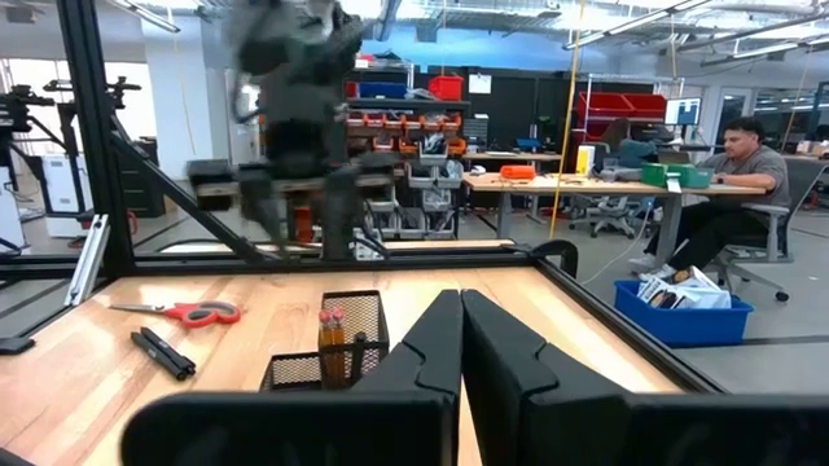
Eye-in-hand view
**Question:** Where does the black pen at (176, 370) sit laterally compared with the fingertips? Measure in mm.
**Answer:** Left: 254 millimeters.

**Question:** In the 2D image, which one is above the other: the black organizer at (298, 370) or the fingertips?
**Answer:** The fingertips.

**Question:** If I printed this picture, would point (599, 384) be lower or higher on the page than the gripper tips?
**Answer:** Lower.

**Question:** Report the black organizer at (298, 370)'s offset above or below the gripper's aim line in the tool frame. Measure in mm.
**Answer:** Down: 210 millimeters.

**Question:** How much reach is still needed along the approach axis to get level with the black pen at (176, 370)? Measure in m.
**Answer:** Roughly 0.251 meters.

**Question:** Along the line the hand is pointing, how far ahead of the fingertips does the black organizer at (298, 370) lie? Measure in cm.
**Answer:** Roughly 23.7 centimeters.

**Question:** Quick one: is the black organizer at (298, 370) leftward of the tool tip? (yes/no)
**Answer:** Yes.

